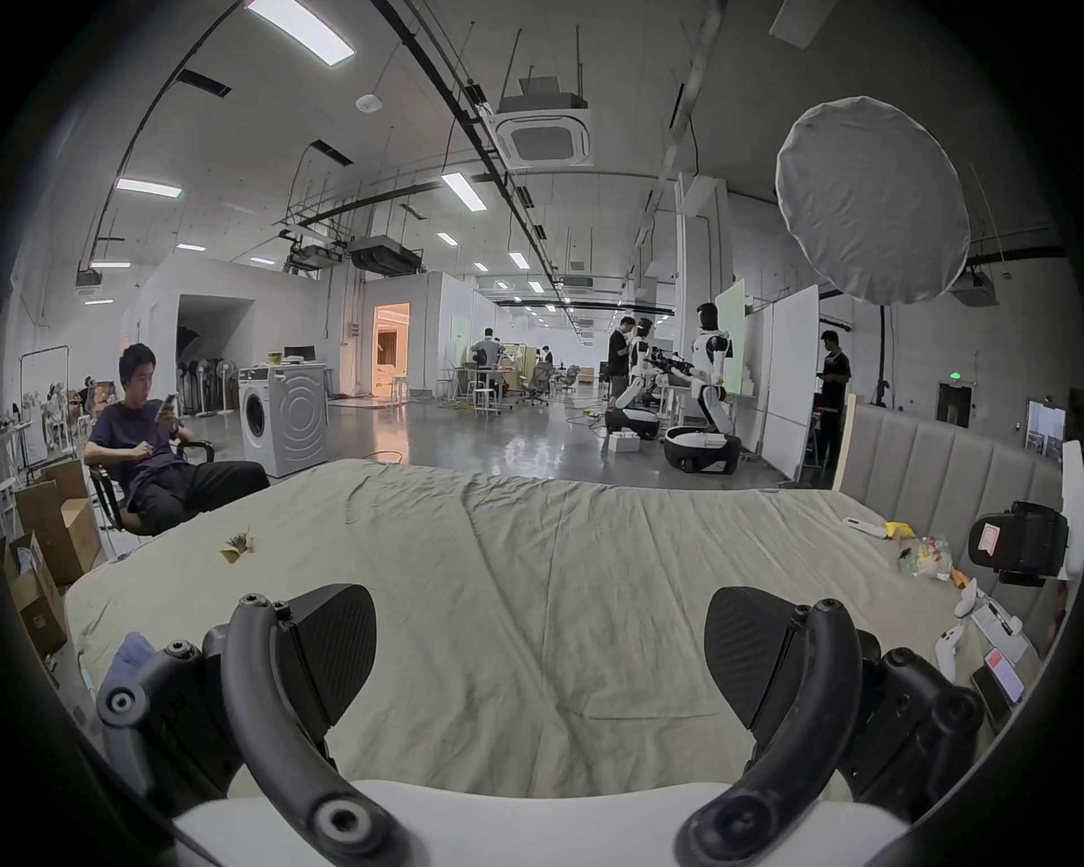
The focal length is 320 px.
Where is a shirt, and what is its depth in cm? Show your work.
Position in the image: (619, 362)
Opposite edges: (618, 329), (618, 375)
Size in pixels = 375 - 329 = 46 px
True size ≈ 66.7 cm
Distance = focal length * true size / size in pixels = 320 * 66.7 / 46 = 464.0 cm
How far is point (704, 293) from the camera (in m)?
5.17
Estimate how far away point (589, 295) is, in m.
7.35
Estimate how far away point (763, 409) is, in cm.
305.4
